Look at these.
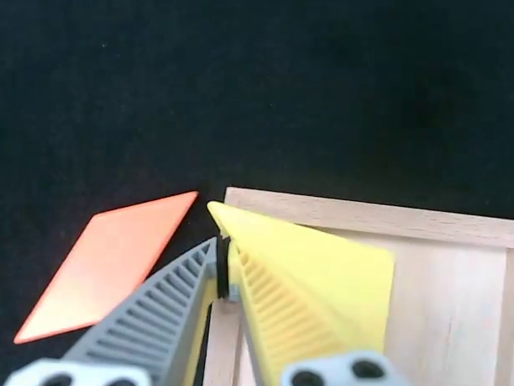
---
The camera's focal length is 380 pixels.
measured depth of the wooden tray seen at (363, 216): 138 millimetres.
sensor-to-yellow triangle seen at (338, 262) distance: 118 millimetres.
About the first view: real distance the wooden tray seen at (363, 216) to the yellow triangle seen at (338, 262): 27 millimetres.
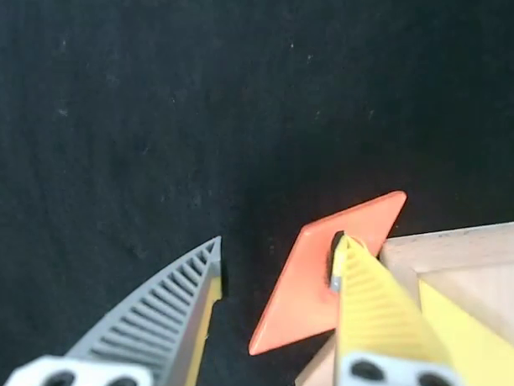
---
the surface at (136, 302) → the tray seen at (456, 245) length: 96 millimetres.
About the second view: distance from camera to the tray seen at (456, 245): 122 millimetres.
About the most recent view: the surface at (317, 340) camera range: 134 millimetres.
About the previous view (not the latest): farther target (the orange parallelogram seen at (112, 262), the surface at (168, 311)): The orange parallelogram seen at (112, 262).
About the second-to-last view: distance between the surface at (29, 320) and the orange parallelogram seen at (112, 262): 33 millimetres.
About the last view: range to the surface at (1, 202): 130 millimetres.
